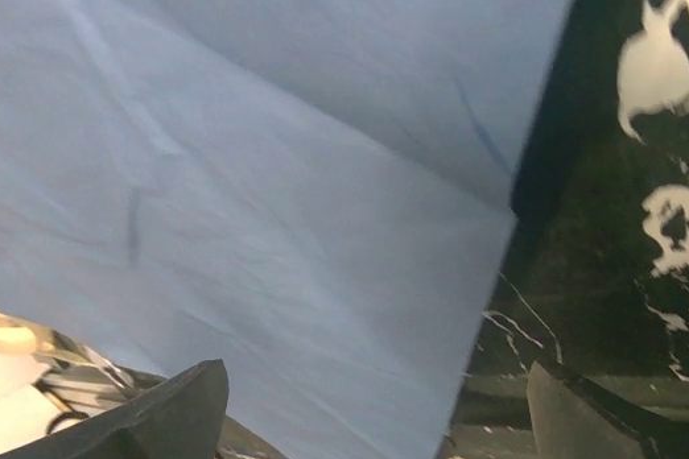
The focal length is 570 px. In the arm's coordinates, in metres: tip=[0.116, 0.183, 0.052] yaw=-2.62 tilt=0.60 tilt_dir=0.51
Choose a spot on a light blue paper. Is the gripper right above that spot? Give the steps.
Light blue paper: pixel (199, 158)
Where the gripper would land: (431, 275)
Gap right in the picture ≈ -0.087 m
Gap up in the picture ≈ 0.009 m
Picture right, in the arm's axes = (cos(yaw), sin(yaw)) = (cos(-2.62), sin(-2.62)) = (-0.867, -0.498)
Picture up, in the arm's axes = (-sin(yaw), cos(yaw)) = (0.498, -0.867)
Move = gap right × picture right + gap up × picture up = -0.087 × (-0.867, -0.498) + 0.009 × (0.498, -0.867) = (0.080, 0.036) m
Goal = tip + move = (0.116, 0.183) + (0.080, 0.036) = (0.196, 0.219) m
Distance to move = √(0.080² + 0.036²) = 0.088 m
Lined up (within 0.02 m)? 0.088 ≥ 0.02, so no
